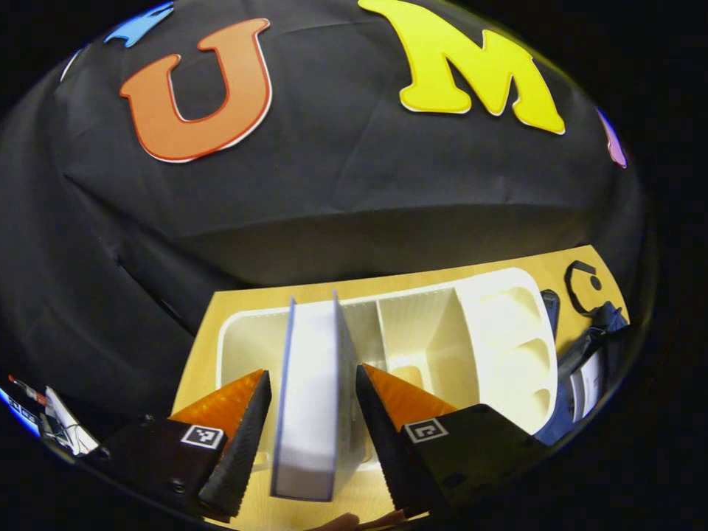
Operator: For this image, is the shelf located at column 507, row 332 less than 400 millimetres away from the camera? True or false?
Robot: true
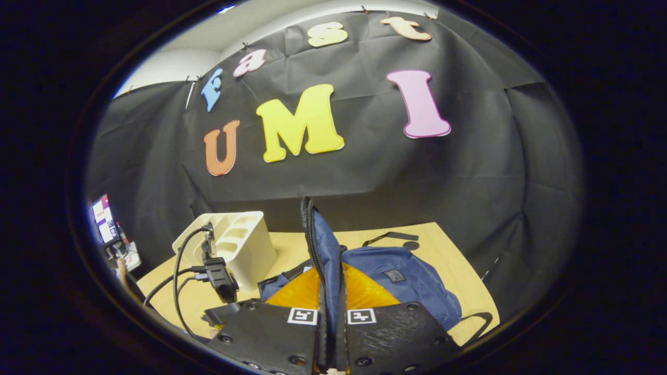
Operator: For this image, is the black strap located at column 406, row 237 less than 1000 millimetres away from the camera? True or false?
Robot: true
